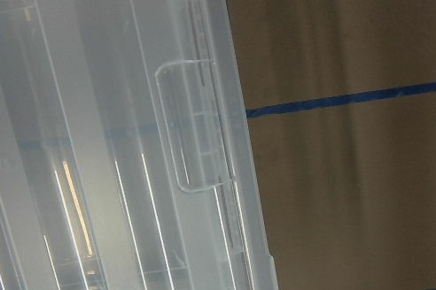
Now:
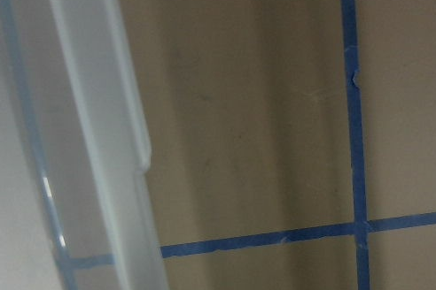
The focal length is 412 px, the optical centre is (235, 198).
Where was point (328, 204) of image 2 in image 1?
[433, 66]
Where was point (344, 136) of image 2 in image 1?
out of view
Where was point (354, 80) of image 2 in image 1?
out of view
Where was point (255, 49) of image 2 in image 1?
out of view
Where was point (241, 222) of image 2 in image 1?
[368, 80]
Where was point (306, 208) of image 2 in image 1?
[416, 69]
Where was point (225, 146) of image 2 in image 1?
[359, 21]
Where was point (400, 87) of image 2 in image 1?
out of view
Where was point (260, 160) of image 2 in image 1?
[384, 32]
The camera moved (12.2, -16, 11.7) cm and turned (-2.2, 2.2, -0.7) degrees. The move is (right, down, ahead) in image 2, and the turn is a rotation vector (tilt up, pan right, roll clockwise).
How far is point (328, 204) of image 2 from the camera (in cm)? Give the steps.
Match in image 1: (433, 66)
Lens distortion: small
Corrected for the turn = (433, 66) rotated by (2.2, -2.2, 0.7) degrees = (418, 53)
Parallax in y = 53 - 204 = -151 px
Pixels from centre = 53 - 198 = -145 px
Depth = (focal length · move down - pixels from centre · move ahead) / parallax = (412 · (-16) - (-145) · 11.7) / (-151) = (-6592 - (-1696.5)) / (-151) = -4895.5 / (-151) = 32.4 cm
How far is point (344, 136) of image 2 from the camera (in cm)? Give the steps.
Match in image 1: out of view, so can't triangulate
Estimated depth ≈ 31.0 cm
